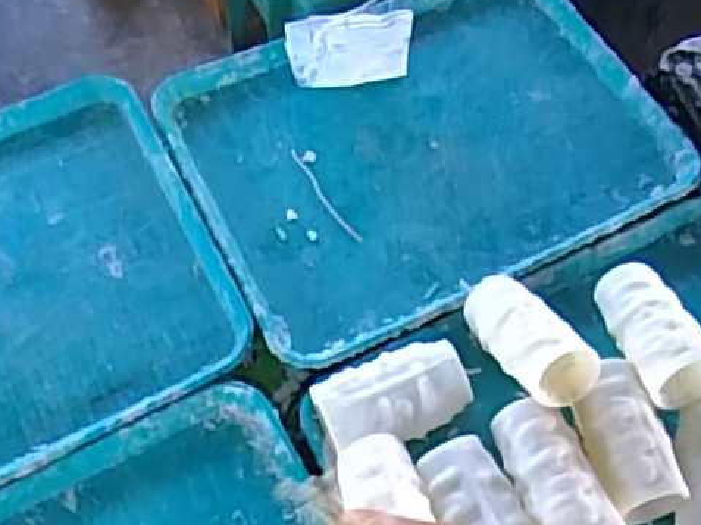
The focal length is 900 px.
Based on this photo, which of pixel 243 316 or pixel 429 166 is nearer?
pixel 243 316

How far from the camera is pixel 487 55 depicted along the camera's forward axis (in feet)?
3.026

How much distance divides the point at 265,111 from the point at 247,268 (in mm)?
184

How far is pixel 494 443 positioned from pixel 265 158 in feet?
1.135

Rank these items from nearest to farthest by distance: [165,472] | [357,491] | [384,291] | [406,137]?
1. [357,491]
2. [165,472]
3. [384,291]
4. [406,137]

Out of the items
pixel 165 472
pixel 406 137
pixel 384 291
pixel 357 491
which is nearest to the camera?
pixel 357 491

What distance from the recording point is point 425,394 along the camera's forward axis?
704 mm

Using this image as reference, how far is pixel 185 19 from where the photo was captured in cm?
188.1

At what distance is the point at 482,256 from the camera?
2.659 feet

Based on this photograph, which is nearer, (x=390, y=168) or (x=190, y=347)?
(x=190, y=347)

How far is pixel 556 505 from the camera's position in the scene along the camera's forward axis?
2.118 feet

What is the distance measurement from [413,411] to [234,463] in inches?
5.84

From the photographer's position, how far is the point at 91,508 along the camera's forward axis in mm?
704

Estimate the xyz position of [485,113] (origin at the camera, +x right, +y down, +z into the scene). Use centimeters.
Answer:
(13.4, -14.7, 88.7)

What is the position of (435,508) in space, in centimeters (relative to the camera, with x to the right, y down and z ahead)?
(6.2, 17.9, 66.0)

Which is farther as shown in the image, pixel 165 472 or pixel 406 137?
pixel 406 137

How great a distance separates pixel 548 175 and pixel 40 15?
138.8 centimetres

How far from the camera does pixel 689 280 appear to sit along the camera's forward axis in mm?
790

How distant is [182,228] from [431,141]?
250mm

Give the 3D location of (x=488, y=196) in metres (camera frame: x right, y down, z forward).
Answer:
(0.129, -0.062, 0.840)

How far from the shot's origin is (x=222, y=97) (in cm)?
89.7

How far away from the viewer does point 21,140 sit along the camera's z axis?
0.871m

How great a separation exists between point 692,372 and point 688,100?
0.958 ft
